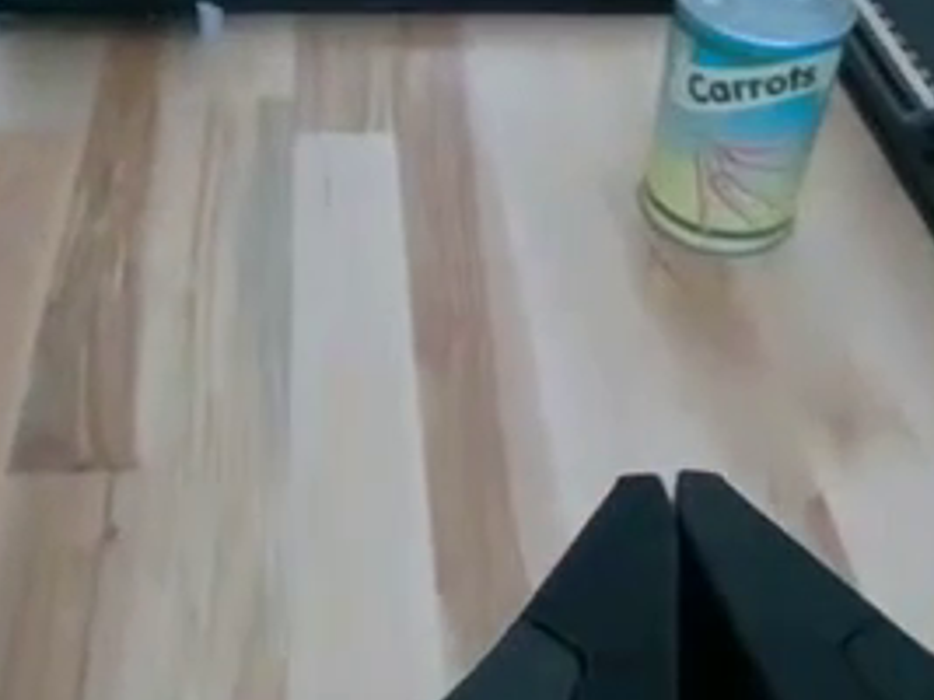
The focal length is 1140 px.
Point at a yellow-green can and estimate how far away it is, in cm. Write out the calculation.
Pixel: (760, 12)
Edge pixels: (661, 89), (819, 117)
Apparent size = √((819 - 661)² + (117 - 89)²) = 160 px
True size ≈ 6.1 cm
Distance from the camera = focal length · true size / apparent size = 1140 · 6.1 / 160 = 43.5 cm
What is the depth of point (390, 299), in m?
0.43
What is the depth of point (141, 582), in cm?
33.5
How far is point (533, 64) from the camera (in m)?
0.56
